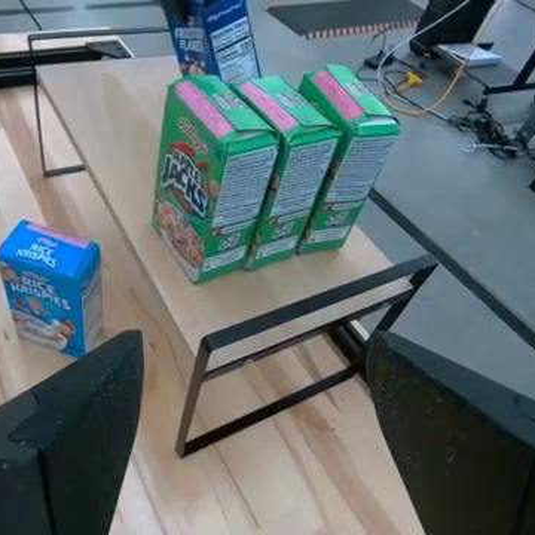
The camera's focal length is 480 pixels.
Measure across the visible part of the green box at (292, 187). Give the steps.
Real size ~ 12.0 cm
Opposite edges: (286, 82), (296, 247)
Apparent size = sqrt((296 - 286)**2 + (247 - 82)**2) = 165 px
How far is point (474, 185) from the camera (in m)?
2.334
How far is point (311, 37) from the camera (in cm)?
313.4
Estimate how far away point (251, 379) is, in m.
0.476
